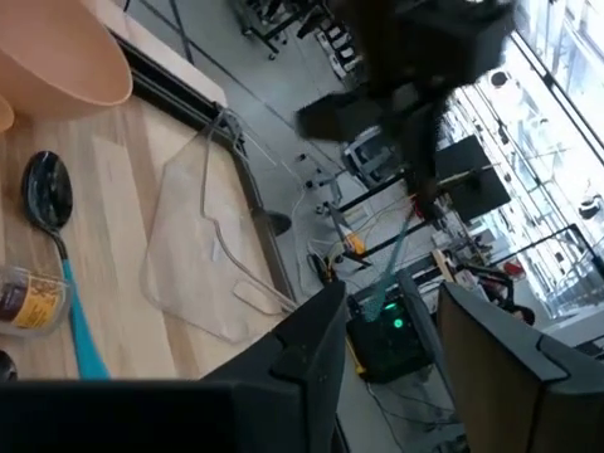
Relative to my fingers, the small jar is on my left.
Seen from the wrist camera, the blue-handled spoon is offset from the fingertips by 259 millimeters to the left.
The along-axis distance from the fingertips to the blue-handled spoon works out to 223 millimeters.
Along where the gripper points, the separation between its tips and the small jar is 121 millimeters.
